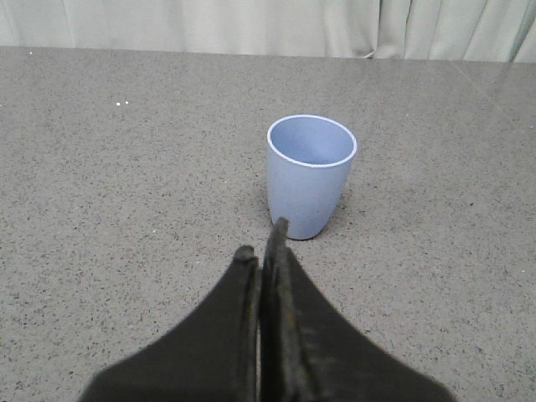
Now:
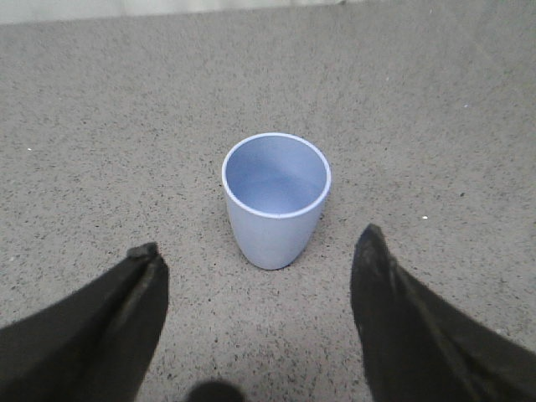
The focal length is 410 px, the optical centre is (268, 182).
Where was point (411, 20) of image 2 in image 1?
[430, 76]
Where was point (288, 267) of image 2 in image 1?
[312, 240]
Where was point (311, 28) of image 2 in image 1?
[342, 74]
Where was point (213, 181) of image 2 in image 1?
[250, 172]
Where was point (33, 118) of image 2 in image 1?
[103, 113]
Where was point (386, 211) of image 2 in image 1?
[402, 209]
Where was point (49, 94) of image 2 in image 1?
[118, 99]
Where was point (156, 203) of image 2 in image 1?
[201, 182]
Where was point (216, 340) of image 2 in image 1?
hidden
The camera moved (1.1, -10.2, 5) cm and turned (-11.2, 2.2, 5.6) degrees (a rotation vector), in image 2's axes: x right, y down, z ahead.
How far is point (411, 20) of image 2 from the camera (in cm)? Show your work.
In image 1: (430, 76)
Lens distortion: small
With the camera's turn undone = (430, 76) rotated by (11.2, -2.2, -5.6) degrees = (408, -29)
Shift in y = -29 - 20 = -49 px
Pixels from centre = -29 - 182 = -211 px
Depth = (focal length * move down - pixels from centre * move ahead) / shift = (410 * (-10.2) - (-211) * 5) / (-49) = (-4182 - (-1055)) / (-49) = -3127 / (-49) = 63.8 cm
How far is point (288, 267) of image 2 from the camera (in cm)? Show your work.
In image 1: (312, 240)
Lens distortion: small
With the camera's turn undone = (312, 240) rotated by (11.2, -2.2, -5.6) degrees = (297, 156)
Shift in y = 156 - 267 = -111 px
Pixels from centre = 156 - 182 = -26 px
Depth = (focal length * move down - pixels from centre * move ahead) / shift = (410 * (-10.2) - (-26) * 5) / (-111) = (-4182 - (-130)) / (-111) = -4052 / (-111) = 36.5 cm
